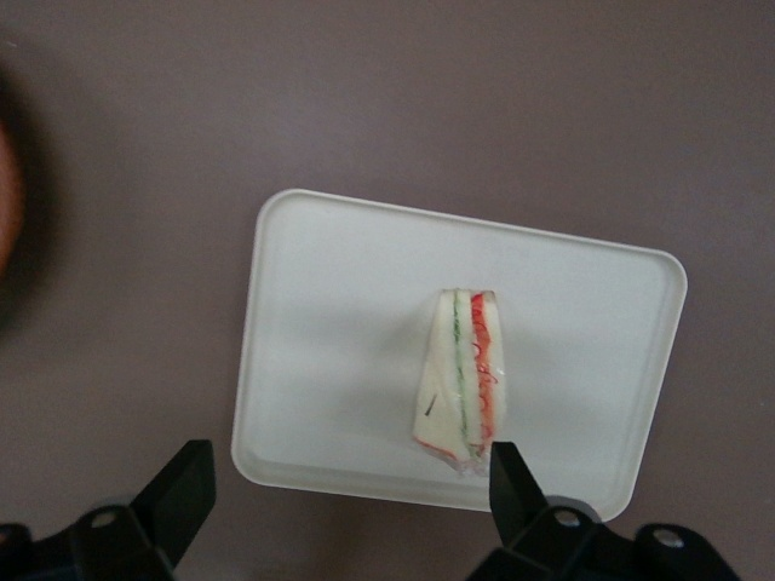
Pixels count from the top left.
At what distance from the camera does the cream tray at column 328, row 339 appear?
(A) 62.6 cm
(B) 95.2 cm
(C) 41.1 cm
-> C
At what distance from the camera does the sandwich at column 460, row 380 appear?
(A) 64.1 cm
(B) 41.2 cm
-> B
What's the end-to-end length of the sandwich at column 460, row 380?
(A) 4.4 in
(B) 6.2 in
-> B
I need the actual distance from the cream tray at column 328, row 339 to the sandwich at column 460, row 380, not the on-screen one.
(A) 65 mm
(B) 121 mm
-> B
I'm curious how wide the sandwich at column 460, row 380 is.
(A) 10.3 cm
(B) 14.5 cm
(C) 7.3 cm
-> C
